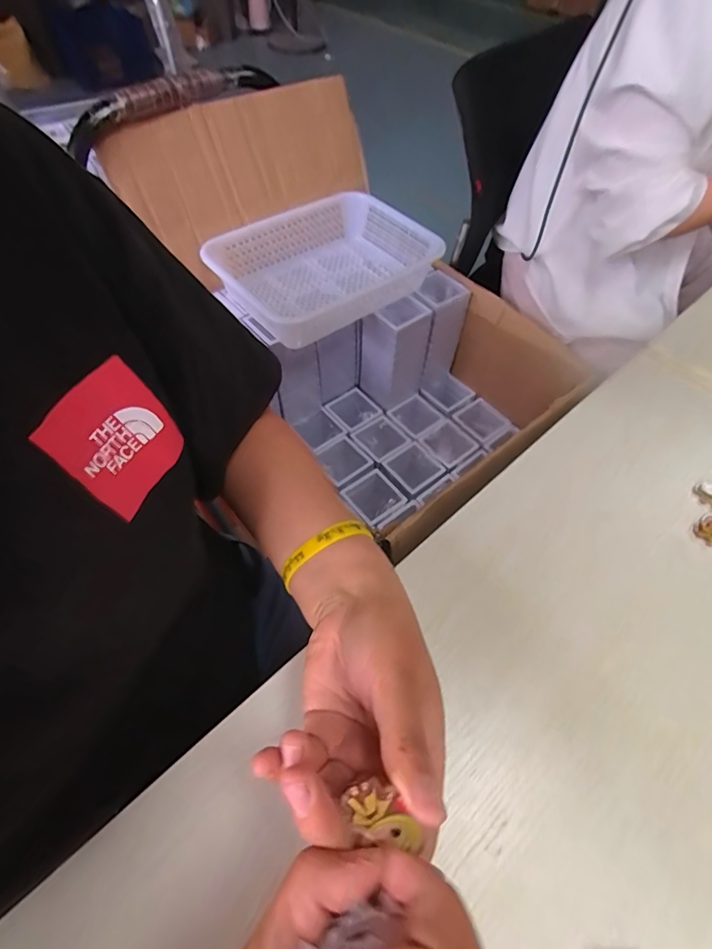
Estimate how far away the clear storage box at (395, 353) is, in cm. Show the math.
Edges: (402, 298), (386, 409)
Real size: about 22.0 cm
Apparent size = sqrt((402 - 386)^2 + (409 - 298)^2) = 112 px
Focal length: about 450 px
Depth = focal length * real size / apparent size = 450 * 22.0 / 112 = 88.4 cm
